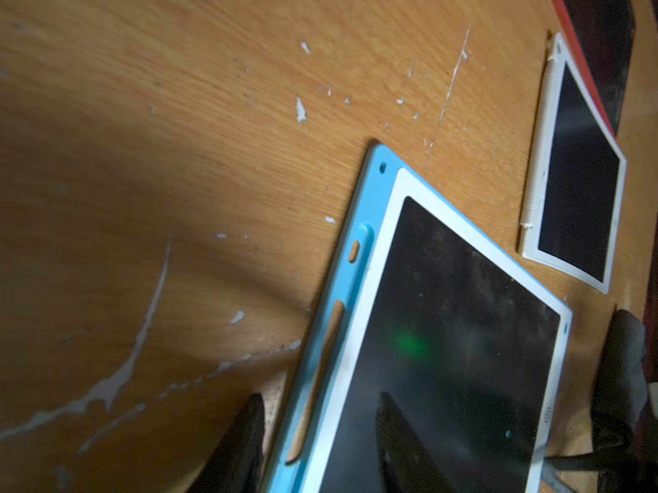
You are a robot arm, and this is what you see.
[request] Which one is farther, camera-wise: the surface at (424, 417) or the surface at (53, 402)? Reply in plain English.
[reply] As for the surface at (424, 417) and the surface at (53, 402), the farther away is the surface at (424, 417).
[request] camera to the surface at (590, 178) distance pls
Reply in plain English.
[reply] The scene depth at the surface at (590, 178) is 11.2 inches.
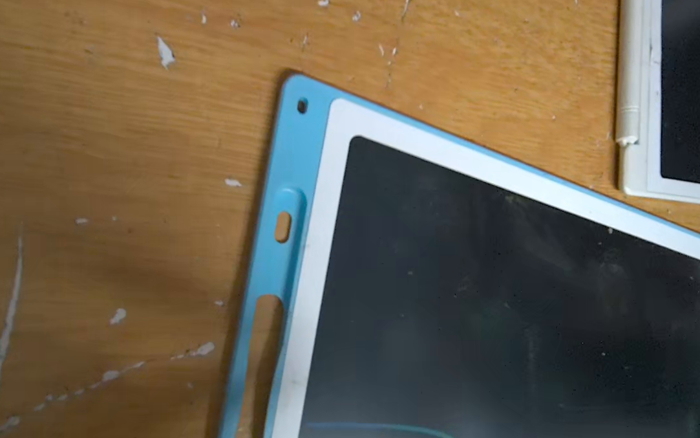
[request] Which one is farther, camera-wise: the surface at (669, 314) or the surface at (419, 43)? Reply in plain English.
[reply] As for the surface at (669, 314) and the surface at (419, 43), the farther away is the surface at (669, 314).
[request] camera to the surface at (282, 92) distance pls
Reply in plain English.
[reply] The scene depth at the surface at (282, 92) is 5.5 inches.
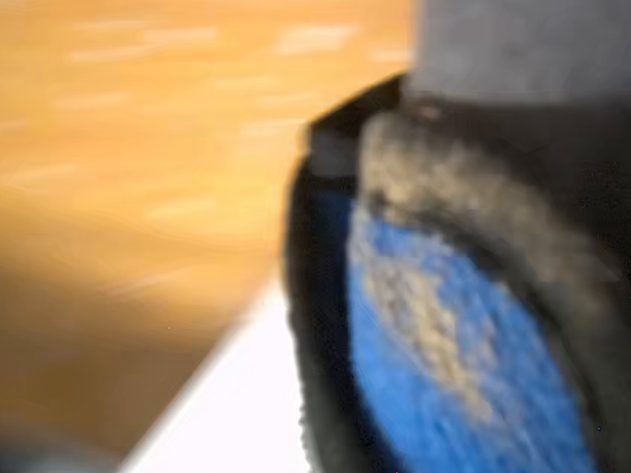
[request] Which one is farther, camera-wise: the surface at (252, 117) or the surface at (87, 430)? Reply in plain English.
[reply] As for the surface at (252, 117) and the surface at (87, 430), the farther away is the surface at (87, 430).
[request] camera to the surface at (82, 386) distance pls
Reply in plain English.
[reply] The scene depth at the surface at (82, 386) is 13.4 inches.
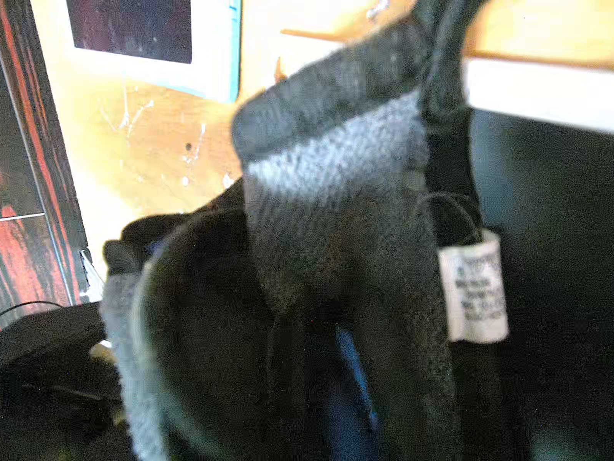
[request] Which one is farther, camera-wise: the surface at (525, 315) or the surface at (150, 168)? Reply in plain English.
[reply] As for the surface at (525, 315) and the surface at (150, 168), the farther away is the surface at (150, 168).
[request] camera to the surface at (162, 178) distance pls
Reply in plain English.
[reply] The scene depth at the surface at (162, 178) is 7.3 inches.
